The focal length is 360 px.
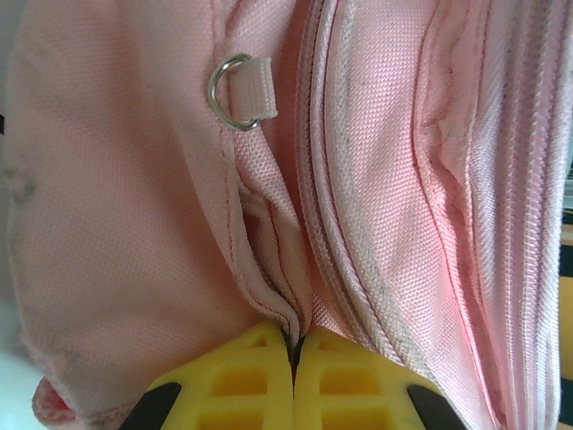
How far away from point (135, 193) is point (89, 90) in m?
0.03

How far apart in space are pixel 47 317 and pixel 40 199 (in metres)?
0.03

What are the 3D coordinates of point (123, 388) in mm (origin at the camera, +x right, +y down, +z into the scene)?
(-42, 44, 91)

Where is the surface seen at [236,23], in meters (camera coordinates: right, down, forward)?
(-0.010, -0.041, 0.075)

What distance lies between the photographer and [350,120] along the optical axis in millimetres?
87

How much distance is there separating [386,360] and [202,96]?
0.07m

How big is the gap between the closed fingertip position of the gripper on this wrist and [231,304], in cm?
1.9

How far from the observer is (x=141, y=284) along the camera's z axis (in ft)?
0.29

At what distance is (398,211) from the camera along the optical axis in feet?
0.32

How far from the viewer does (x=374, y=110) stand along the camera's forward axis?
93mm

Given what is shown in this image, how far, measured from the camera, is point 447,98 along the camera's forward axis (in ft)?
0.36

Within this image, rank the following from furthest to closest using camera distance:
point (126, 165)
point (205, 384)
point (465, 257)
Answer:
1. point (465, 257)
2. point (126, 165)
3. point (205, 384)

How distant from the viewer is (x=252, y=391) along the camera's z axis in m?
0.07

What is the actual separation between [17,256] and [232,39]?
69mm

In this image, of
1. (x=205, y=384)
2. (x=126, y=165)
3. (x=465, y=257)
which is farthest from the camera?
(x=465, y=257)

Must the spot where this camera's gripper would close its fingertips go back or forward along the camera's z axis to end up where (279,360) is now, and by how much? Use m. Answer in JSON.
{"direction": "back", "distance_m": 0.022}

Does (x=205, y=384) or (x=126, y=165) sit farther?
(x=126, y=165)

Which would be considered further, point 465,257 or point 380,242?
point 465,257

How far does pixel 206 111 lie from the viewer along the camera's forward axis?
2.98 inches

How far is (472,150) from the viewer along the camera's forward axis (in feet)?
0.35

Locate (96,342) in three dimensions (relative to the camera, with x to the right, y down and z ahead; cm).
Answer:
(-4.8, 3.2, 9.0)

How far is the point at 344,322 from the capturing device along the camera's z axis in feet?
0.30

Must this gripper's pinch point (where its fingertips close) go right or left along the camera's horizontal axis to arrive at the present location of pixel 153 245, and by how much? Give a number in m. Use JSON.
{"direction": "left", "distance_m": 0.034}

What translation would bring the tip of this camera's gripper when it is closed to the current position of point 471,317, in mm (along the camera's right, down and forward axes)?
(65, 1, 31)

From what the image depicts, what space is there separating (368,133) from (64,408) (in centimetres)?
10.9

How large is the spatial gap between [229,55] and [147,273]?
0.181 feet
